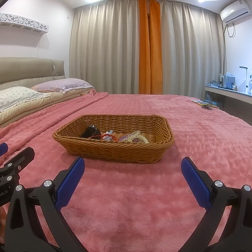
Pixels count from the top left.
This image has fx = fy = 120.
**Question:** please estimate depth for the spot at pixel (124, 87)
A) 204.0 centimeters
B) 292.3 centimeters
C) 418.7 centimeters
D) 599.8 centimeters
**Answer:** A

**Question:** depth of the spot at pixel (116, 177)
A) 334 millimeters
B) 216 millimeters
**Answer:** B

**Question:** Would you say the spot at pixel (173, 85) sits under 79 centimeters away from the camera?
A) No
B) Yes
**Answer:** A

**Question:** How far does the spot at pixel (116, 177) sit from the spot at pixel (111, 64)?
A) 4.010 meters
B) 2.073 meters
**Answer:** B

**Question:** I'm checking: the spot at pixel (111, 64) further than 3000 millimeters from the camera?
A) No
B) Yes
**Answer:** A

